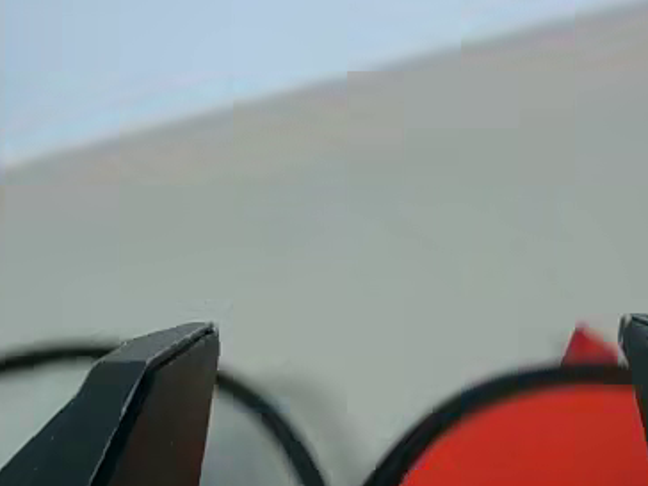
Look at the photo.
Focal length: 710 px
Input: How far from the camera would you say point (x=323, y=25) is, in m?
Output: It's 0.625 meters away.
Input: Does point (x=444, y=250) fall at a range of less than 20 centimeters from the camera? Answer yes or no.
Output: no
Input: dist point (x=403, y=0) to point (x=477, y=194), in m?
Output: Approximately 0.278 meters.
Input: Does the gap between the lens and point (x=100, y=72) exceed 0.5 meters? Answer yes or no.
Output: yes
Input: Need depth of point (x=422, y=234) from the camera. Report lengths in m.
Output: The camera is 0.371 meters from point (x=422, y=234).
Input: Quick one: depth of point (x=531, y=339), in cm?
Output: 27.5 centimeters.
